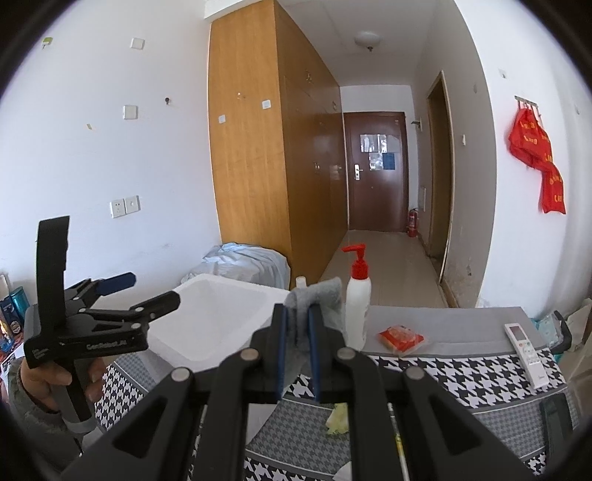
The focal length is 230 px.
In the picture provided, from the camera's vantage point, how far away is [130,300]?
3.187ft

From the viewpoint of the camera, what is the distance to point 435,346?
0.35m

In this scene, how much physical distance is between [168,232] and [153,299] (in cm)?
125.9

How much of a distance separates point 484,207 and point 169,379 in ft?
5.11

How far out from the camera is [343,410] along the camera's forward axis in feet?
0.78

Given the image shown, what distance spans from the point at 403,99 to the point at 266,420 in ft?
13.49

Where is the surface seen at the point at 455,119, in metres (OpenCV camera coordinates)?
(1.284, -1.068, 1.256)

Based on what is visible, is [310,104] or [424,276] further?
[424,276]

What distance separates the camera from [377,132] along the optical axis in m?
3.15

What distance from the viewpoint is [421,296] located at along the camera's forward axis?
175.3 cm

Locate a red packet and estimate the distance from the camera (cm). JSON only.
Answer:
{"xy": [400, 338], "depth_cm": 36.5}

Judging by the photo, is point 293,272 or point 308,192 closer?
point 293,272

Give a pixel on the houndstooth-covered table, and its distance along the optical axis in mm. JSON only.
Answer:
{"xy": [462, 373], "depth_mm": 270}

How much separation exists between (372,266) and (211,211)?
178.4 cm

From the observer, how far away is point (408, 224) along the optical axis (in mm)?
3358

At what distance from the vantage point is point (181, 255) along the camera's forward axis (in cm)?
133.5

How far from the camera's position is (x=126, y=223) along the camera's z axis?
0.94m

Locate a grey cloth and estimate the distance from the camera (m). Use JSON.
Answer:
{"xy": [322, 295], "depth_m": 0.115}

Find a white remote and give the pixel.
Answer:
[525,347]

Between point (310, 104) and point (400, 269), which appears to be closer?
point (310, 104)

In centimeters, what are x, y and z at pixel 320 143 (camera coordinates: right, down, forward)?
(24.1, -107.3, 206.3)

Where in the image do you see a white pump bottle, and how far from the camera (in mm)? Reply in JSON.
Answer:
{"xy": [357, 307], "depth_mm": 338}
